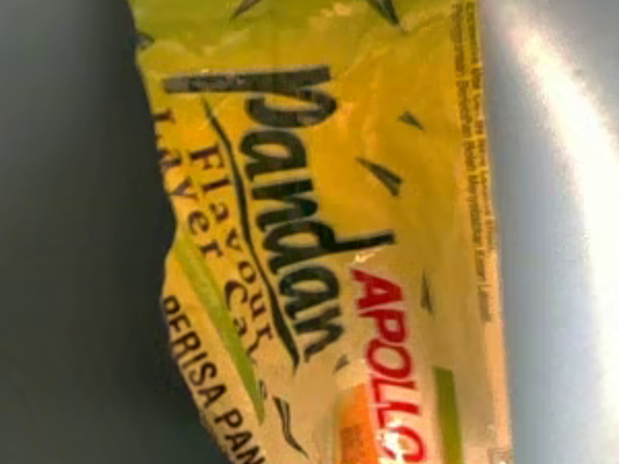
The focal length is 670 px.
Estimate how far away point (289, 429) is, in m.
0.092
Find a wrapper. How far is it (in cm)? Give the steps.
Pixel: (312, 69)
Edges: (168, 329), (496, 286)
Apparent span = √((496 − 168)² + (329 − 286)²) = 331 px
Physical span ≈ 4.7 cm
Depth = focal length × physical span / apparent span = 670 × 4.7 / 331 = 9.5 cm
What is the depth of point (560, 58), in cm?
10.6
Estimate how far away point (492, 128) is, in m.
0.107
